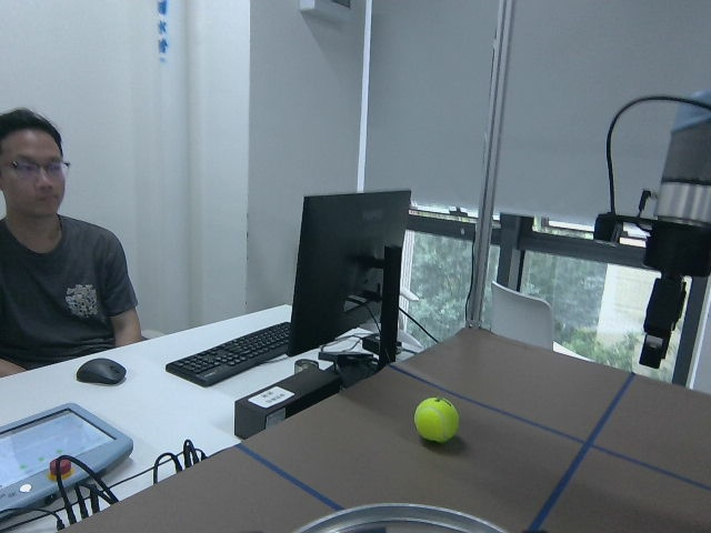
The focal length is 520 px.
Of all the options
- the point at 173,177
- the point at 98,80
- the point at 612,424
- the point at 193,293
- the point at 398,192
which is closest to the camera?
the point at 612,424

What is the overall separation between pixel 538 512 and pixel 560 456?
6.10 inches

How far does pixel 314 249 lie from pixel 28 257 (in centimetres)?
87.1

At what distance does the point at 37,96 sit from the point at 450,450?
2059 millimetres

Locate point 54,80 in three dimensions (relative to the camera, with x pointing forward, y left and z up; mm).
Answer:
(2027, 1186, 743)

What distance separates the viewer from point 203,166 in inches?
93.49

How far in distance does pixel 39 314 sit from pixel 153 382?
0.48 m

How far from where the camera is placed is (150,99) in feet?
7.65

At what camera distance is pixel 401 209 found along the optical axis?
4.318 feet

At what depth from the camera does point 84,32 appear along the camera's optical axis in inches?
81.88

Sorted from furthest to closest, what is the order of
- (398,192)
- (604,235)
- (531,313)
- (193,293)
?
(193,293) → (531,313) → (398,192) → (604,235)

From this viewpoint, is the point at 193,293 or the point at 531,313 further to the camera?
the point at 193,293

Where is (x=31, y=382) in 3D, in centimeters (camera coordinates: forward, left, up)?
(109.9, 69.3, -24.4)

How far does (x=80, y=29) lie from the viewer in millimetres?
2064

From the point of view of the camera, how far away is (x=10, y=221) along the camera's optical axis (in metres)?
1.34

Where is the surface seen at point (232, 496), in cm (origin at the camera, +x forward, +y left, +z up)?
(64.2, 15.3, -28.5)

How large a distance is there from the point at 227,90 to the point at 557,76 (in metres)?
1.41

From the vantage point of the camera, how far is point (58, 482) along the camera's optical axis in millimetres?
718

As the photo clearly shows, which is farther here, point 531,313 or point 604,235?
point 531,313

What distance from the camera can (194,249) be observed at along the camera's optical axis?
2.49 m

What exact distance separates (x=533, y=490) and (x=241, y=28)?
81.39 inches

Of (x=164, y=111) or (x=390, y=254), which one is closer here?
(x=390, y=254)

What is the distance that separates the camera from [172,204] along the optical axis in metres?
2.38
